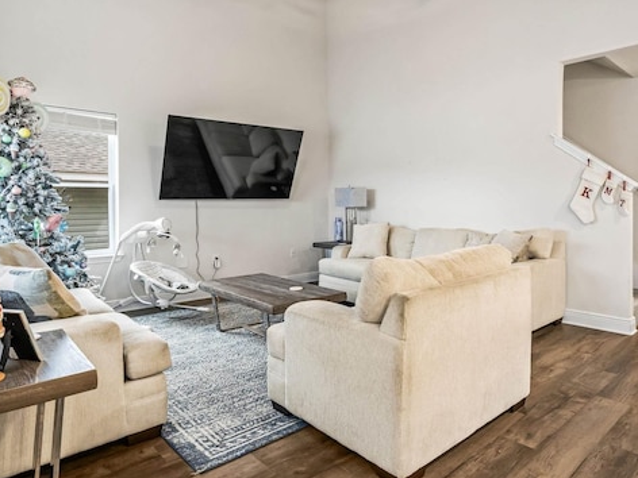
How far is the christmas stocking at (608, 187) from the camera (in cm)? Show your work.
Endpoints: (609, 171), (606, 204)
True size ~ 29.6 cm
Size in pixels = sqrt((609 - 606)**2 + (204 - 171)**2) = 33 px
Focal length ~ 450 px
Depth = focal length * true size / size in pixels = 450 * 29.6 / 33 = 403.6 cm
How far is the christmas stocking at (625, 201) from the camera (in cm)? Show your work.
Endpoints: (625, 181), (623, 217)
True size ~ 32.0 cm
Size in pixels = sqrt((625 - 623)**2 + (217 - 181)**2) = 36 px
Depth = focal length * true size / size in pixels = 450 * 32.0 / 36 = 400.0 cm
